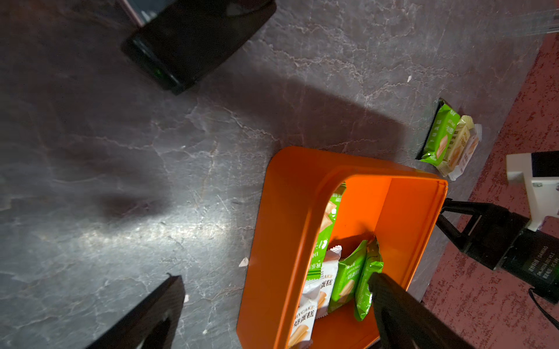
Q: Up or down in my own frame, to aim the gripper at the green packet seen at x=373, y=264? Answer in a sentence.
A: To aim directly at the green packet seen at x=373, y=264, the end effector must shift, in its own frame, down.
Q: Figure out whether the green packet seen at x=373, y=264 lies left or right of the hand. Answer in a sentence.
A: The green packet seen at x=373, y=264 is positioned to the gripper's right.
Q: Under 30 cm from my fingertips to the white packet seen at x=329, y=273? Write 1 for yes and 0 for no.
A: 1
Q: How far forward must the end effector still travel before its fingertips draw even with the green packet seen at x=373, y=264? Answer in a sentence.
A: Only counting the approach direction, the green packet seen at x=373, y=264 is forward of the fingertip plane by 0.094 m.
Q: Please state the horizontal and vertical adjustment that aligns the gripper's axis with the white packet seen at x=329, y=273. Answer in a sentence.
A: To line the gripper up with the white packet seen at x=329, y=273 in its own frame, it should move 0.055 m right and 0.095 m down.
